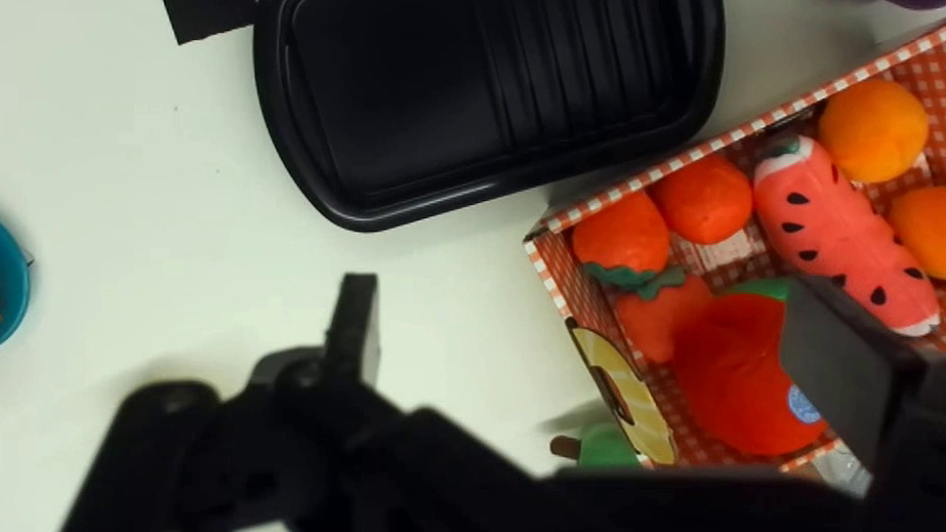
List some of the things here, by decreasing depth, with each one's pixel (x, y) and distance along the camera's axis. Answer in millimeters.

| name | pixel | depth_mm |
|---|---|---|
| orange toy fruit | [650, 318] | 426 |
| orange toy fruit | [709, 200] | 420 |
| orange toy fruit | [624, 244] | 420 |
| orange toy fruit | [874, 130] | 417 |
| toy watermelon slice | [808, 212] | 414 |
| orange toy fruit | [732, 380] | 382 |

